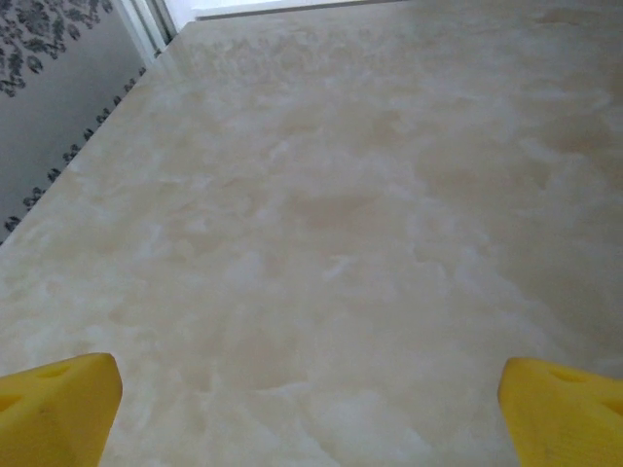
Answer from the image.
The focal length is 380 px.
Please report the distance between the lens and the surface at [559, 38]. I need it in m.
0.280 meters
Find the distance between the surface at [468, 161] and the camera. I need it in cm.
22.1 centimeters
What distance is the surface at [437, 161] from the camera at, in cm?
22.6 centimeters
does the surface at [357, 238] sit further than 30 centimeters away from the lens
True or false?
false
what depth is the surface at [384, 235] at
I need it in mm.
200 millimeters
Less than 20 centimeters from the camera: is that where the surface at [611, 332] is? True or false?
true
